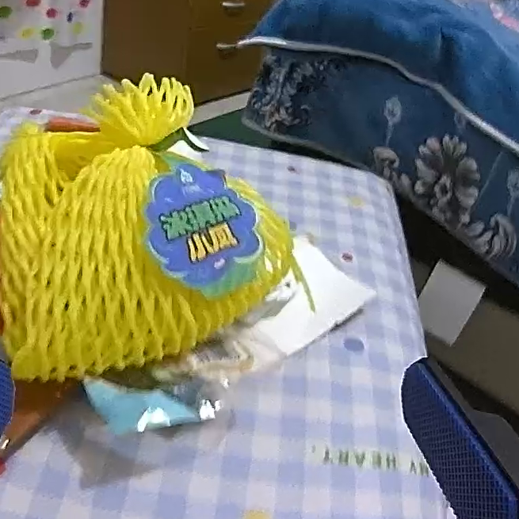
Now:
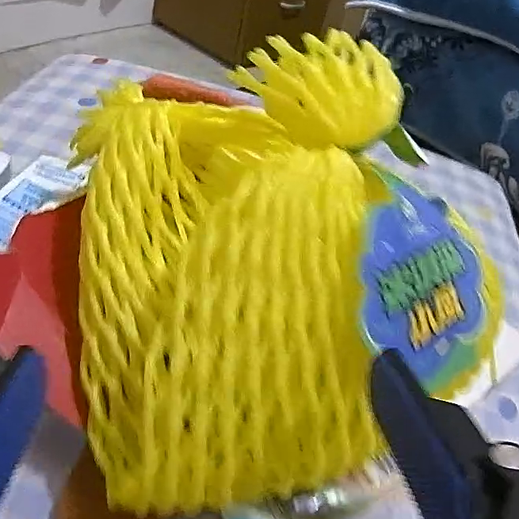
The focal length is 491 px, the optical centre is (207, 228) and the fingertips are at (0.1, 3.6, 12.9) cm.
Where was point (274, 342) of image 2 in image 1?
[98, 260]
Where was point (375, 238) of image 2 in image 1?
[157, 195]
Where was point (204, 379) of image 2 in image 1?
[58, 285]
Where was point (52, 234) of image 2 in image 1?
out of view
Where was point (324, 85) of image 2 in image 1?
[130, 110]
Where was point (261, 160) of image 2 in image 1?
[94, 159]
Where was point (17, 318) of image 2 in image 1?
out of view
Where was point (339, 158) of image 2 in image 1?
[138, 151]
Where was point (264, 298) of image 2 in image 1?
[91, 235]
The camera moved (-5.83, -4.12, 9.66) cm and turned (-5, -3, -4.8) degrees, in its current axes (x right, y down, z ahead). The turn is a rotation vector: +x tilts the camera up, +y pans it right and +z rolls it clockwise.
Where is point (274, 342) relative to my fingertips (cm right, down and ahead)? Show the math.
Same point in image 1: (98, 260)
Lens distortion: small
Without the rotation = (98, 260) rotated by (5, 3, 4.8) degrees = (124, 209)
Parallax in x = 124 - 274 = -150 px
Pixels from centre = 124 - 207 = -83 px
Depth = (focal length · move right - pixels from centre · move ahead) / parallax = (491 · (-5.83) - (-83) · 9.66) / (-150) = (-2862.53 - (-801.78)) / (-150) = -2060.75 / (-150) = 13.7 cm
Right of the camera = (x - centre x) · depth / focal length = (274 - 207) · 13.7 / 491 = 1.9 cm
Down from the camera = (y - centre y) · depth / focal length = (342 - 228) · 13.7 / 491 = 3.2 cm
From the fingertips = (right, down, depth) - fingertips = (1.9, 3.2, 13.7) - (0.1, 3.6, 12.9) = (1.8, -0.4, 0.8) cm
Would closing now pinch that exact spot? maybe
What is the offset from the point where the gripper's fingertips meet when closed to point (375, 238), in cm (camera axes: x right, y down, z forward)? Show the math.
Same point in image 1: (157, 195)
Lens distortion: small
Without the rotation = (157, 195) rotated by (5, 3, 4.8) degrees = (187, 149)
Parallax in x = 187 - 375 = -188 px
Pixels from centre = 187 - 207 = -20 px
Depth = (focal length · move right - pixels from centre · move ahead) / parallax = (491 · (-5.83) - (-20) · 9.66) / (-188) = (-2862.53 - (-193.2)) / (-188) = -2669.33 / (-188) = 14.2 cm
Right of the camera ≈ 5.1 cm
Down from the camera ≈ 0.3 cm
From the fingertips = (right, down, depth) - fingertips = (5.1, 0.3, 14.2) - (0.1, 3.6, 12.9) = (5.0, -3.3, 1.3) cm
Would closing now pinch that exact spot? no
